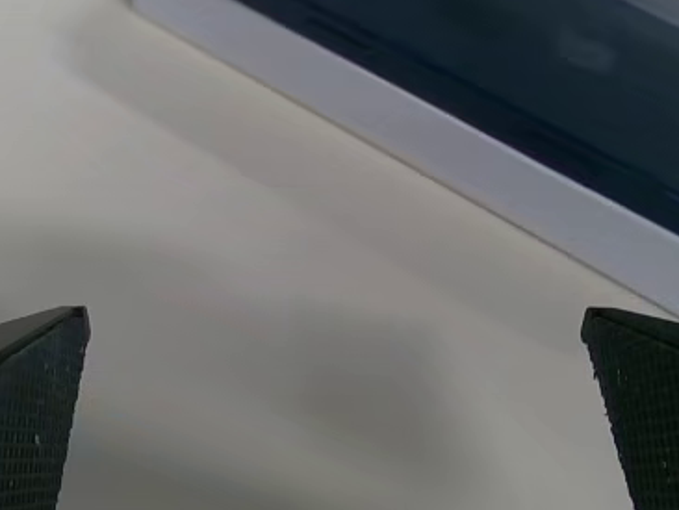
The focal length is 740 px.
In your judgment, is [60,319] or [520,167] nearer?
[60,319]

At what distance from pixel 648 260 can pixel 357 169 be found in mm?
65

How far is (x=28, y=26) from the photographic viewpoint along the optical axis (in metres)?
0.17

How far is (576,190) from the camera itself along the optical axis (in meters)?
0.16

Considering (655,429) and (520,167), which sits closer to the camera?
(655,429)

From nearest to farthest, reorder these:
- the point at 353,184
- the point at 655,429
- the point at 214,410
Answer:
the point at 655,429 < the point at 214,410 < the point at 353,184

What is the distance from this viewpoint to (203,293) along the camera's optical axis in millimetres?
140

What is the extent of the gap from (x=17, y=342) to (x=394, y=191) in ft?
0.34

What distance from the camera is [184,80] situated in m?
0.17

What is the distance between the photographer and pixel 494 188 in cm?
16.5

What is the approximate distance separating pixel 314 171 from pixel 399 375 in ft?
0.17

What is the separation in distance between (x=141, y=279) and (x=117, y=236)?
0.037ft

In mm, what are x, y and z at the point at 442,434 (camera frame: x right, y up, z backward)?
(18, -32, -132)

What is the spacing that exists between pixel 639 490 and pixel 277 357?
0.07 metres

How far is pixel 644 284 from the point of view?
0.16 meters

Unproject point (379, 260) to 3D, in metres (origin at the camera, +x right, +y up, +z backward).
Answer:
(0.008, -0.001, -0.155)

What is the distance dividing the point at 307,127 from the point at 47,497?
0.11 metres

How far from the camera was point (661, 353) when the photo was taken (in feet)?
0.29

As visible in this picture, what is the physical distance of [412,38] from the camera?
0.17 meters

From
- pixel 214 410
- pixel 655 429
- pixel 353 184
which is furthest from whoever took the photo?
pixel 353 184

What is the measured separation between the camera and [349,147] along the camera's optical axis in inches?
6.73

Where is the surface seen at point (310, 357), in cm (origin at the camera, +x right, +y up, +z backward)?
(-0.6, -1.9, -13.7)

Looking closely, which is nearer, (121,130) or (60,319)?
(60,319)
